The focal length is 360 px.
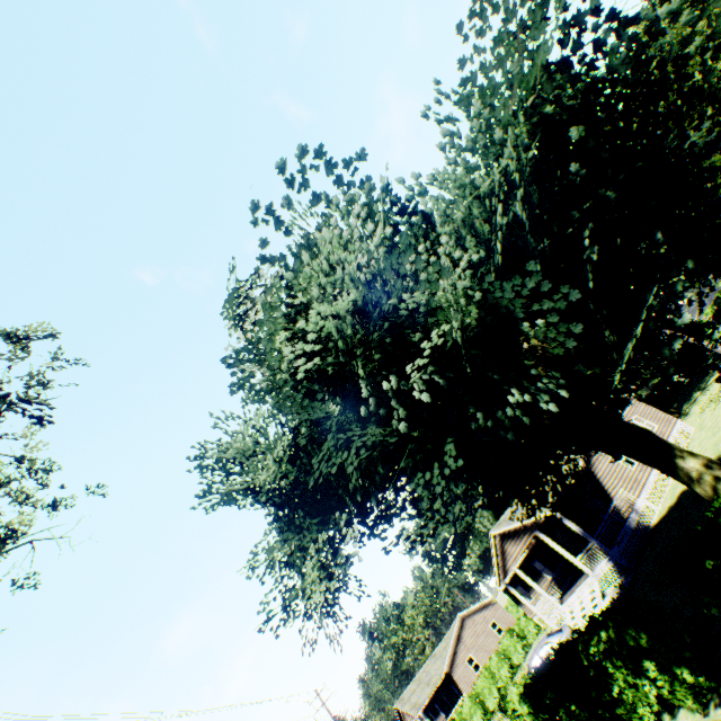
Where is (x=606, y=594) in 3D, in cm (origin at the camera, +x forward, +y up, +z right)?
(2072, -1343, 1415)

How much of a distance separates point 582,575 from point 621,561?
6.27 meters

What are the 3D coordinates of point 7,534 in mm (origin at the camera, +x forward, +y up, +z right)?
(12305, -5941, -12055)

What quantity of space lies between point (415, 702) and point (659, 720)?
40.7m

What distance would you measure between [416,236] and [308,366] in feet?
10.7

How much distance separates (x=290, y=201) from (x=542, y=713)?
59.8 ft

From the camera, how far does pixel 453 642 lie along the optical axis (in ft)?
138

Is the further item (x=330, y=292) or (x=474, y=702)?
(x=474, y=702)

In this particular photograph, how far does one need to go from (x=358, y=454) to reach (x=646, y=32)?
7641 mm

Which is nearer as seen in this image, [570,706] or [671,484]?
[570,706]

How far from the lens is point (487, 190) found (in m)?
6.42

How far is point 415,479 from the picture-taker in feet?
18.9

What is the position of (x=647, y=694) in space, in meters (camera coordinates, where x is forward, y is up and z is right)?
(8.60, -7.97, 6.84)

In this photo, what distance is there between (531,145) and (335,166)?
3946 millimetres

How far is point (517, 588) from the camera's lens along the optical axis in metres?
34.6

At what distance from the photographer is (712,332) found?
20.6 feet

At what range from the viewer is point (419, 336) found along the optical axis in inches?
210

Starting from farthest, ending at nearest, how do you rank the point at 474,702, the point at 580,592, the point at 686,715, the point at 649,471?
1. the point at 474,702
2. the point at 649,471
3. the point at 580,592
4. the point at 686,715

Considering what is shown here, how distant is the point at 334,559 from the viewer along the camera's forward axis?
24.8 ft

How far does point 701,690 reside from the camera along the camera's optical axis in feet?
26.7

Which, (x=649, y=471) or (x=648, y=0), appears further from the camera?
(x=649, y=471)

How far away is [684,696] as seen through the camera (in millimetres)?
8023

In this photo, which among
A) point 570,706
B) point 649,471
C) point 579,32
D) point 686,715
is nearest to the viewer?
point 579,32
